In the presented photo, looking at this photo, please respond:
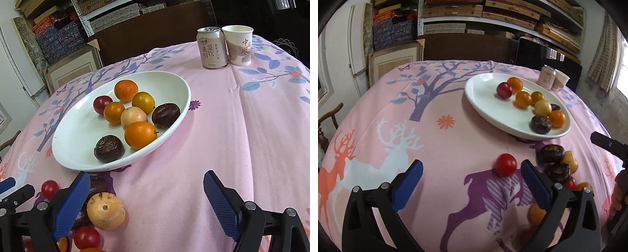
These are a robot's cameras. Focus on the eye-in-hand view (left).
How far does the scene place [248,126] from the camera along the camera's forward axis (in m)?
0.189

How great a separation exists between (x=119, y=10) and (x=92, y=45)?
13.41 inches

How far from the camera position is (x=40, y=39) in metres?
1.112

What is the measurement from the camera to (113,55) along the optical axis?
110.8 centimetres

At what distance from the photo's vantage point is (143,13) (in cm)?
95.2

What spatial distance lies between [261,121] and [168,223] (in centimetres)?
17.1

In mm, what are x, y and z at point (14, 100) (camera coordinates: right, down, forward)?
(-1196, -232, 971)

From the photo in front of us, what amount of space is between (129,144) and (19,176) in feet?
0.982

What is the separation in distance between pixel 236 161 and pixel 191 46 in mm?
435

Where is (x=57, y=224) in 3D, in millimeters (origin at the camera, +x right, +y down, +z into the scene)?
(-48, 49, 58)

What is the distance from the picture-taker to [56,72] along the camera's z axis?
1.194 m

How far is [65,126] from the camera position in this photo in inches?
11.39

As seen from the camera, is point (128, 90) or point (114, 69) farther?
point (114, 69)

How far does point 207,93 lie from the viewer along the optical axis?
272 mm

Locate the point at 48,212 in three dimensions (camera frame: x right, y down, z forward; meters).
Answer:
(-0.056, 0.046, 0.062)

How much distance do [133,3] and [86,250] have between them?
52.40 inches

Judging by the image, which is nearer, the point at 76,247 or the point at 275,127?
the point at 76,247

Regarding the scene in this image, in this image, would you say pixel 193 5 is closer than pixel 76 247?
No

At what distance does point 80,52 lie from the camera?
1.091 meters

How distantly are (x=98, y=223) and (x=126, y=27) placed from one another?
1.176 metres

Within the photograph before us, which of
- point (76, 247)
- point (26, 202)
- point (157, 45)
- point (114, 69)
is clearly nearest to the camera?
point (76, 247)

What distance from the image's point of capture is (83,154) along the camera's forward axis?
239 millimetres

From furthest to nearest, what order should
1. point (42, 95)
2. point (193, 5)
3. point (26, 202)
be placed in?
point (42, 95)
point (193, 5)
point (26, 202)
